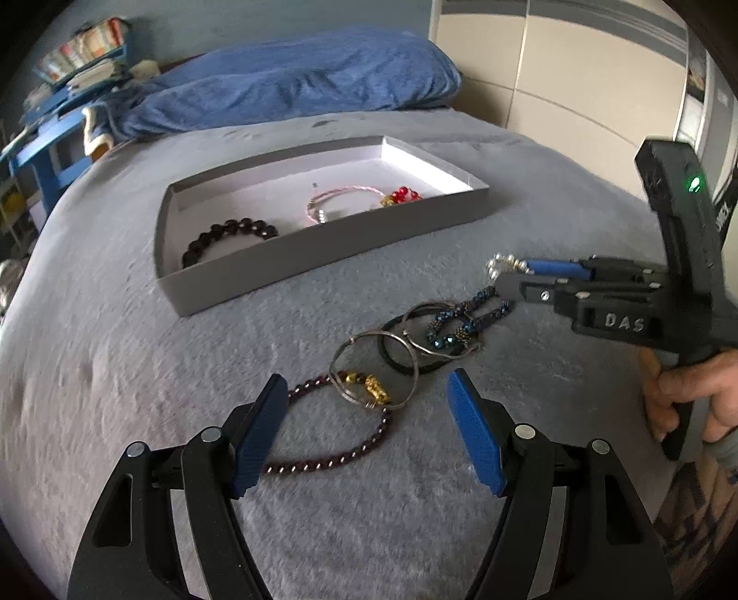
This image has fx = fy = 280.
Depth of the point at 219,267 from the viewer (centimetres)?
15.2 cm from the camera.

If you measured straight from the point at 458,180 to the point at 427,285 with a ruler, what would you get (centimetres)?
Straight line: 15.9 cm.

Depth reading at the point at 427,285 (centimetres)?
The depth is 19.4 cm.

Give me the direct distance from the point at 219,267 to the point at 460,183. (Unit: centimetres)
Straight line: 25.1 cm.

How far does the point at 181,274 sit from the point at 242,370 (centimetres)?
Best guess: 6.7 cm.

